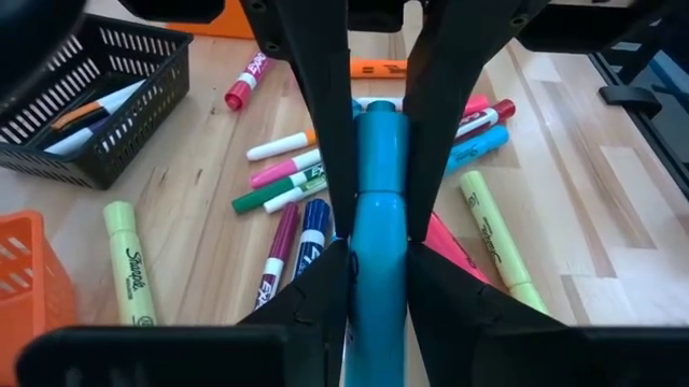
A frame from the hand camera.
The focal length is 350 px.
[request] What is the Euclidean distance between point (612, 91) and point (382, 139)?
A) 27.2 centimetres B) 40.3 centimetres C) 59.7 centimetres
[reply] B)
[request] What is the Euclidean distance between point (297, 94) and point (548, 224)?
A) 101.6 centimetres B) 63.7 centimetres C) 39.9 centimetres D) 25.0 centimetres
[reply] D)
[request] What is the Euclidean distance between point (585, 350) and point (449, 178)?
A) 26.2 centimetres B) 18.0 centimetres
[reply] A)
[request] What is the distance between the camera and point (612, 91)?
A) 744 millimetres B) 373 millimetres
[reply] B)
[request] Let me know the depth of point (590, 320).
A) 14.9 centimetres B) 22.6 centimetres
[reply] B)
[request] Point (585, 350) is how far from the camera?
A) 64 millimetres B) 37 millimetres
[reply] B)
